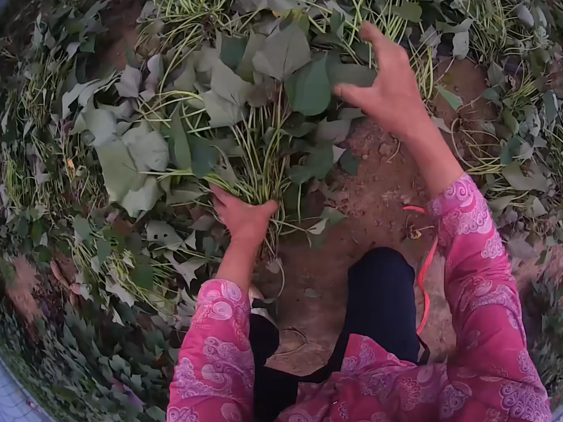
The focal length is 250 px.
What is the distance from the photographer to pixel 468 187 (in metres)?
0.214

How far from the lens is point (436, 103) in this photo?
41.7 cm

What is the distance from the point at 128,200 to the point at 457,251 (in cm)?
50.7

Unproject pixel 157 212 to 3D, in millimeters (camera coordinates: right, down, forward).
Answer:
(-271, 5, 490)

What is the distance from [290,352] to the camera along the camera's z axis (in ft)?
2.271

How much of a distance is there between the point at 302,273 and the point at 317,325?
7.95 inches

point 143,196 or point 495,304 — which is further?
point 143,196

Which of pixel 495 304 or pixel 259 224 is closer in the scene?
pixel 495 304

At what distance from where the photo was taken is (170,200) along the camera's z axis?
428 millimetres

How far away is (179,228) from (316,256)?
0.341 m

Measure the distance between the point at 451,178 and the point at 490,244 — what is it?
9.3 centimetres

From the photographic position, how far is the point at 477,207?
0.211 metres

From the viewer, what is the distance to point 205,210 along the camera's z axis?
0.499m

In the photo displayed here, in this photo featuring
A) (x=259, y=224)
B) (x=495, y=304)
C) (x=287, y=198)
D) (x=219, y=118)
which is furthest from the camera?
(x=287, y=198)

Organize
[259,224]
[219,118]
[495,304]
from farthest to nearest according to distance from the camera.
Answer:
[259,224], [219,118], [495,304]

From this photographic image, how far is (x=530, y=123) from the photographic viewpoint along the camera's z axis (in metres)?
0.335

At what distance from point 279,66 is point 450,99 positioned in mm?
296

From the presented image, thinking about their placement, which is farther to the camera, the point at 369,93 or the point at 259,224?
the point at 259,224

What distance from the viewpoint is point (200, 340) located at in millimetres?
238

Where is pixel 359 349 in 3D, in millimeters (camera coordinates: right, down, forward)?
(141, 266, 396)

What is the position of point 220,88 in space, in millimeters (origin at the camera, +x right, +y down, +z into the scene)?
(-93, -177, 322)

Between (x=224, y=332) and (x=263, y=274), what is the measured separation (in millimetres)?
368

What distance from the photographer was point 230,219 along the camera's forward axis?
401 millimetres
